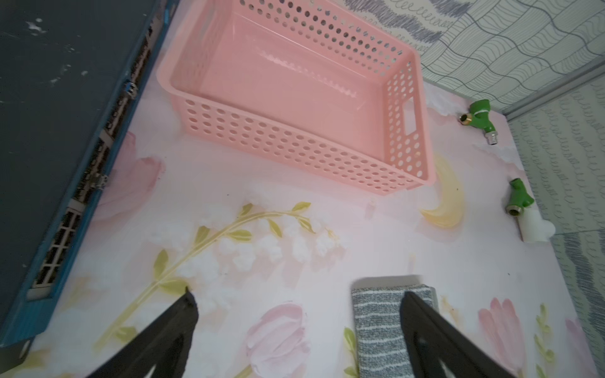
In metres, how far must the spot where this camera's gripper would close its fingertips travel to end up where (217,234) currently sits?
0.181

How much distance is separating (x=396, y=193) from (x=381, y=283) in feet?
0.467

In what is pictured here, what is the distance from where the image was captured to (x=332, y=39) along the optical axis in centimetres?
37.9

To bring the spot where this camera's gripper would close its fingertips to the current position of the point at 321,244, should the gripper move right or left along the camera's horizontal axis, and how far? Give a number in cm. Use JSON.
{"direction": "right", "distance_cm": 3.0}

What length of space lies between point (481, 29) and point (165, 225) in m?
0.651

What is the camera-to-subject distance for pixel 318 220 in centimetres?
29.9

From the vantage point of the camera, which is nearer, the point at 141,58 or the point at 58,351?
the point at 58,351

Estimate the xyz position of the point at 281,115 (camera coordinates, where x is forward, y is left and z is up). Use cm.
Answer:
(33.2, 2.9, 10.2)

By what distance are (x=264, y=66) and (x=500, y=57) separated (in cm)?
54.2

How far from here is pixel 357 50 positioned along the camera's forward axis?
391 millimetres

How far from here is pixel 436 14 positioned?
1.338ft

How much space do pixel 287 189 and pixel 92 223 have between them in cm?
21.0

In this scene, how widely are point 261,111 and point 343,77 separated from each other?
0.189 metres

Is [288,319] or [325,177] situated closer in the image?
[288,319]

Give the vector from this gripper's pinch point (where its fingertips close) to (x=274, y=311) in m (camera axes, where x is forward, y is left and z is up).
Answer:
(0.148, 0.029, -0.085)

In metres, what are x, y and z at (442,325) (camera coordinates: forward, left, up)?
(0.073, -0.049, -0.045)

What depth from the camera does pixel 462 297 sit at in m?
0.342

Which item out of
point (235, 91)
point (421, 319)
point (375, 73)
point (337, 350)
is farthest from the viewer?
point (375, 73)

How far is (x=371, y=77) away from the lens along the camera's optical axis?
0.426 metres

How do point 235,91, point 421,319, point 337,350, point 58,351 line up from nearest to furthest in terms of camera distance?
point 421,319 → point 58,351 → point 337,350 → point 235,91

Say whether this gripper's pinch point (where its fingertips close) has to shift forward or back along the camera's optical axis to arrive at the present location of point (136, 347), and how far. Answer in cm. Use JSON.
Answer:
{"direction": "back", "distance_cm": 3.0}

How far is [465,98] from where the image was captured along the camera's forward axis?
565mm

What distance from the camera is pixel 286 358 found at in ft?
0.761

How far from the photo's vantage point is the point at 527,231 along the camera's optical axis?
1.444ft

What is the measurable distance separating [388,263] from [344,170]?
14.8cm

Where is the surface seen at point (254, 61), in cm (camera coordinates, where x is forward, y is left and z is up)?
(34.7, 7.4, 18.8)

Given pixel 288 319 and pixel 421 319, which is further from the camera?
pixel 288 319
